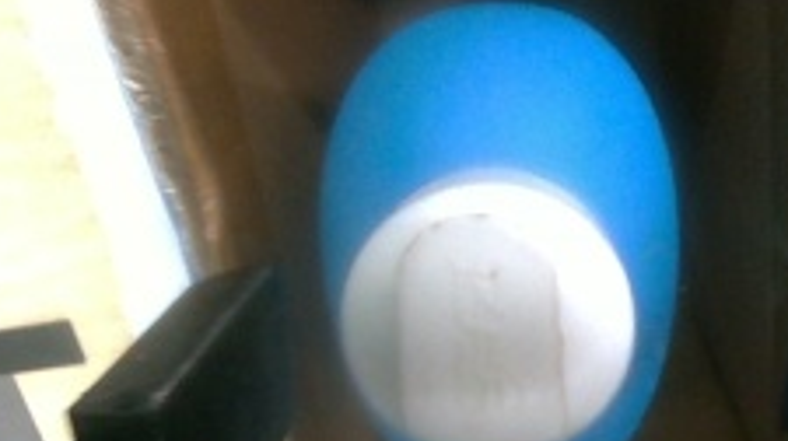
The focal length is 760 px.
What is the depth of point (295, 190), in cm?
15.2
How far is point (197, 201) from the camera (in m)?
0.11
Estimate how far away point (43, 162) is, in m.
0.30
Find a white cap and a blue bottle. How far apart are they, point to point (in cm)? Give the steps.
White cap: at (485, 316), depth: about 8.1 cm
Blue bottle: at (502, 211), depth: about 7.9 cm
Offset in the image plane: about 1.1 cm
Depth offset = 8.1 - 7.9 = 0.2 cm
Distance = sqrt(offset in the image plane^2 + depth offset^2) = sqrt(1.1^2 + 0.2^2) = 1.1 cm
